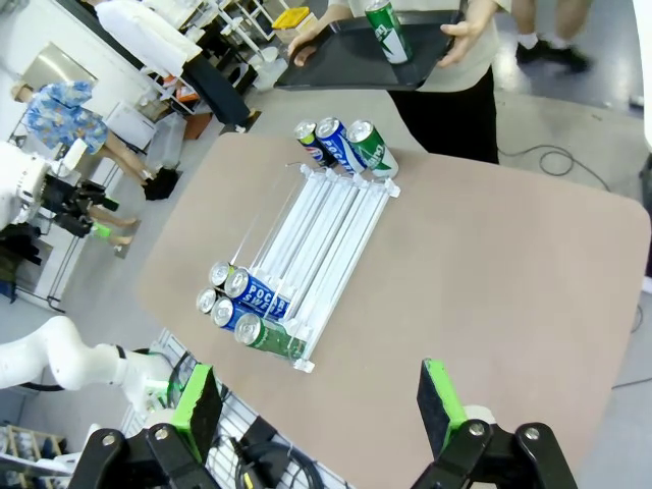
- With respect to the picture, does the dark can seen at 242,287 head down or up to reach the green can seen at 381,14?
- up
- From the camera's view, compared with the tray seen at 349,60, is the dark can seen at 242,287 right or left?
- left
- Someone wants to drag the dark can seen at 242,287 to the green can seen at 381,14. Do they drag it right or left in the picture?
- right
- So the gripper opens to 7 centimetres. Is the dark can seen at 242,287 narrow enough for it?
- yes
